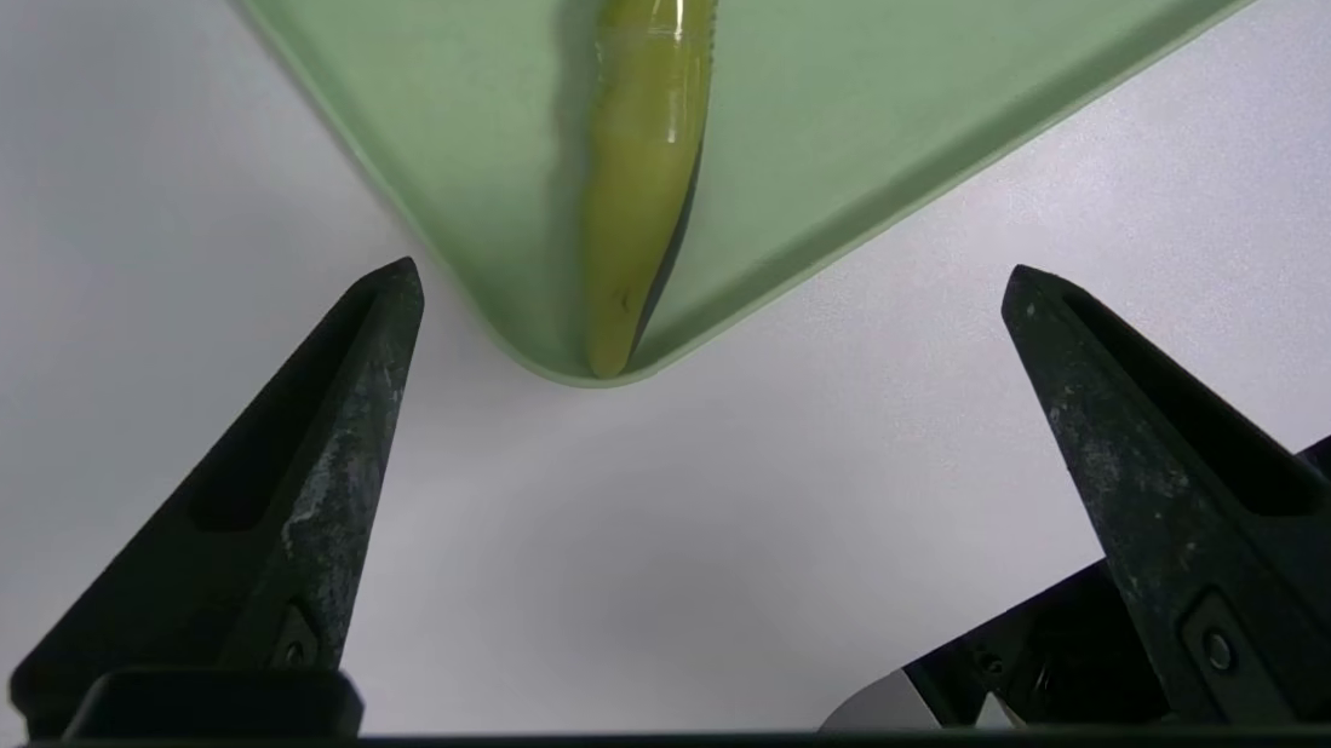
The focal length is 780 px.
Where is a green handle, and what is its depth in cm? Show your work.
Pixel: (641, 142)
Edge pixels: (592, 121), (704, 132)
Apparent size = √((704 - 592)² + (132 - 121)²) = 113 px
Real size ≈ 2.7 cm
Distance from the camera = focal length · real size / apparent size = 780 · 2.7 / 113 = 18.6 cm
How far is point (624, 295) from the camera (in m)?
0.196
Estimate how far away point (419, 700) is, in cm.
26.0
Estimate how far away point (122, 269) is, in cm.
22.0
